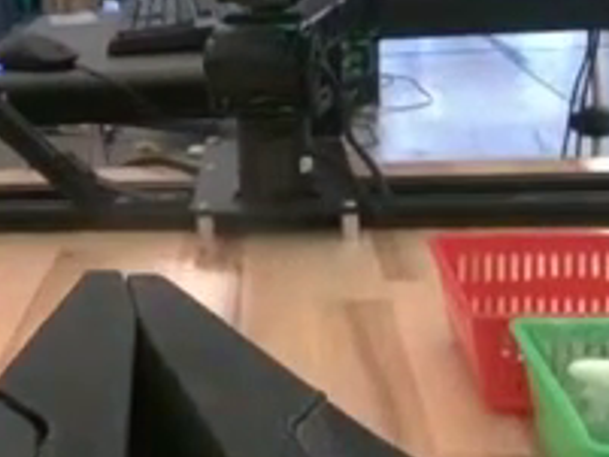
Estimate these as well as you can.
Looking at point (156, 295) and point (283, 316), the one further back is point (283, 316).
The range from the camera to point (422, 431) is five hundred eight millimetres.
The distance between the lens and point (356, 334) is six hundred two millimetres.
